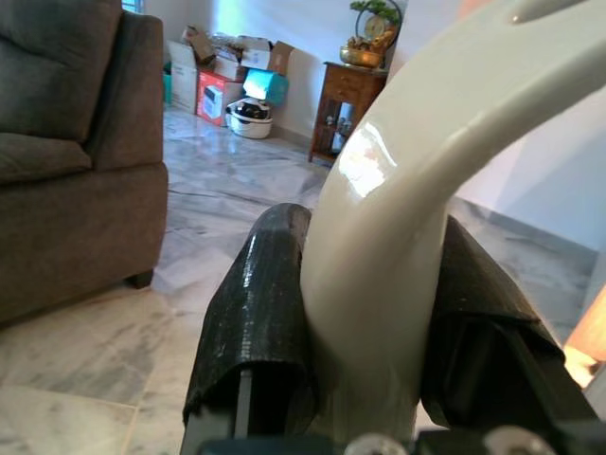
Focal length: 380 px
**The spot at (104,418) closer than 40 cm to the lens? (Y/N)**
N

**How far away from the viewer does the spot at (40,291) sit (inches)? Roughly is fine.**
36 in

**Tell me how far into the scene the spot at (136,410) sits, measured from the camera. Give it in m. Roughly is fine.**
0.87 m

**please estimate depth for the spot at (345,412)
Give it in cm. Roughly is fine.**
7 cm

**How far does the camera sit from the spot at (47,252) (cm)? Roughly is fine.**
88 cm

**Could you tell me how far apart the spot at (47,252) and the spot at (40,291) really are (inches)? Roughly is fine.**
4 in

